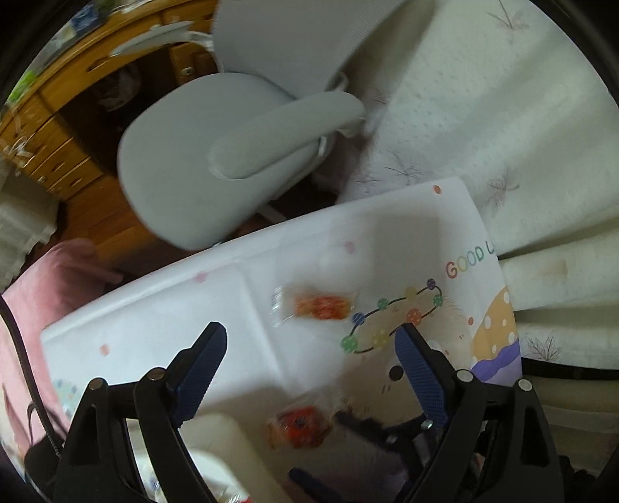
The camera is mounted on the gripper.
Checking: how far is the spot at (440, 139) from my camera right now (meters)? Return JSON.
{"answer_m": 0.290}
Estimate the distance from the camera to the spot at (440, 132). Report lengths in meters. Return JSON.
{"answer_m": 0.280}
What's the depth of the spot at (220, 317) in this frame (meters)? Return JSON.
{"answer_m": 0.200}
Identify whichever of the spot at (133, 103) and the spot at (110, 283) lies farther from the camera. Return JSON.
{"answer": "spot at (133, 103)"}
